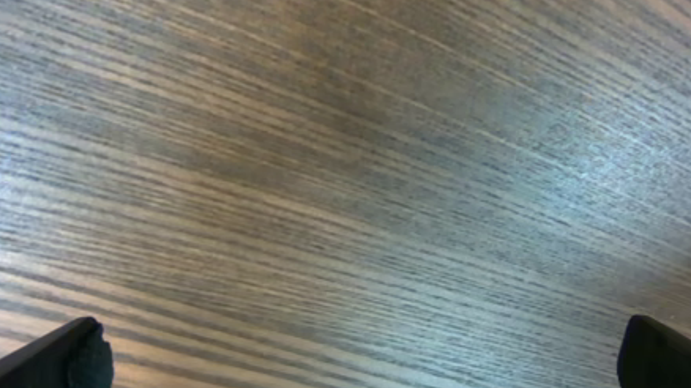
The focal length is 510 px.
Point 174,125 to point 652,174, how far?
A) 0.064 m B) 0.131 m
B) 0.131 m
How far does the camera sit from point 398,262?
A) 0.078 m B) 0.142 m
B) 0.142 m
If you measured straight from point 409,87 to point 398,262 with a ruler, what would you get?
A) 0.026 m B) 0.049 m
B) 0.049 m
